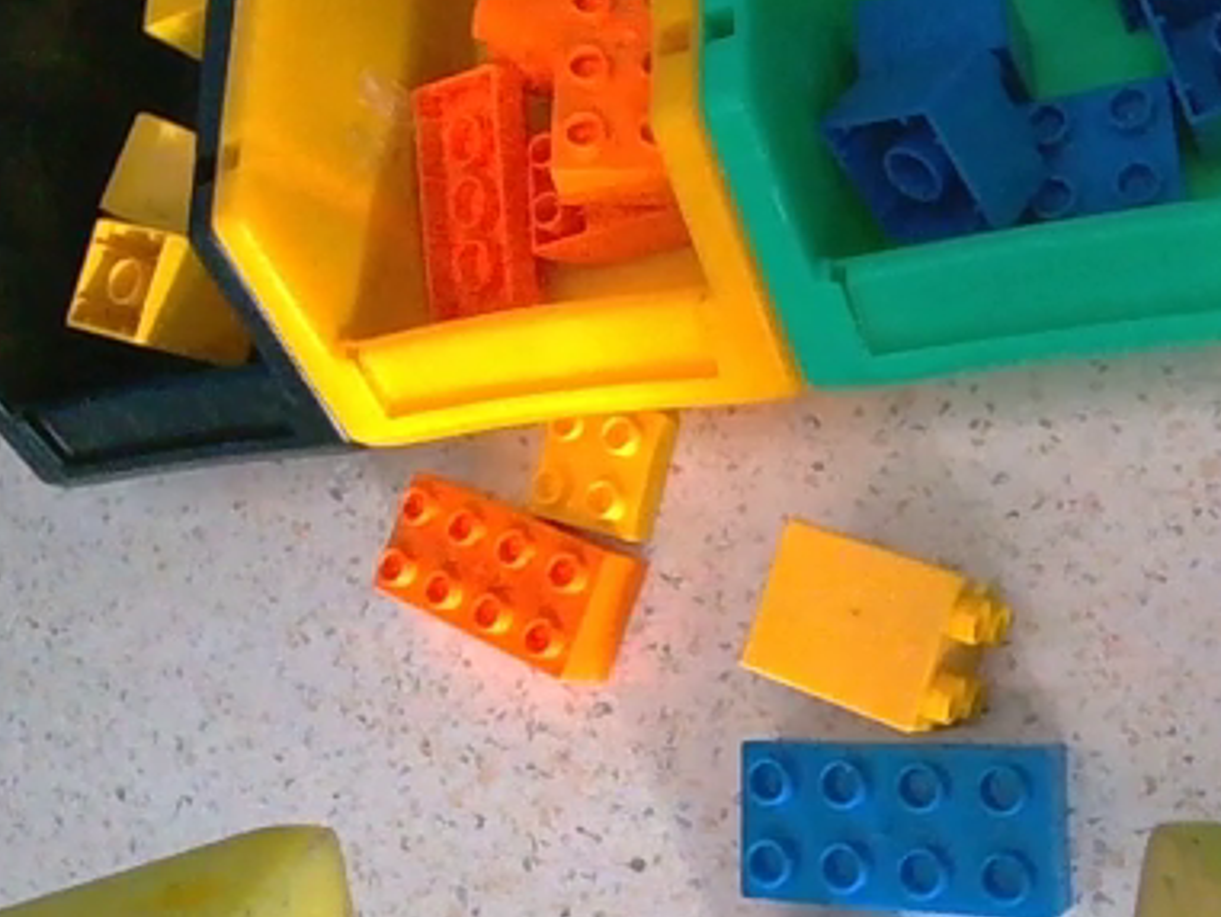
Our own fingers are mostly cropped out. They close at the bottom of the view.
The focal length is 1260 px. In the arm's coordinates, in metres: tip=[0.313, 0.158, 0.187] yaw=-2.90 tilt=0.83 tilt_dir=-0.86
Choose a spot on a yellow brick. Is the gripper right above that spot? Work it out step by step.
Yellow brick: at (863, 626)
Spot straight below the gripper: (1136, 807)
Offset right in the image ≈ -0.043 m
Offset up in the image ≈ 0.034 m
Image right, in the arm's axes = (cos(yaw), sin(yaw)) = (cos(-2.90), sin(-2.90)) = (-0.971, -0.239)
Image up, in the arm's axes = (-sin(yaw), cos(yaw)) = (0.239, -0.971)
Move = offset right × image right + offset up × image up = -0.043 × (-0.971, -0.239) + 0.034 × (0.239, -0.971) = (0.050, -0.023) m
New position = tip + move = (0.313, 0.158) + (0.050, -0.023) = (0.363, 0.135) m
Distance to move = √(0.050² + (-0.023)²) = 0.055 m
Lined up (within 0.02 m)? 0.055 ≥ 0.02, so no
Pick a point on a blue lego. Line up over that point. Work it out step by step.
Blue lego: at (850, 825)
Spot straight below the gripper: (1136, 807)
Offset right in the image ≈ -0.052 m
Offset up in the image ≈ -0.003 m
Image right, in the arm's axes = (cos(yaw), sin(yaw)) = (cos(-2.90), sin(-2.90)) = (-0.971, -0.239)
Image up, in the arm's axes = (-sin(yaw), cos(yaw)) = (0.239, -0.971)
Move = offset right × image right + offset up × image up = -0.052 × (-0.971, -0.239) + (-0.003) × (0.239, -0.971) = (0.050, 0.015) m
New position = tip + move = (0.313, 0.158) + (0.050, 0.015) = (0.363, 0.173) m
Distance to move = √(0.050² + 0.015²) = 0.052 m
Already lined up (within 0.02 m)? 0.052 ≥ 0.02, so no
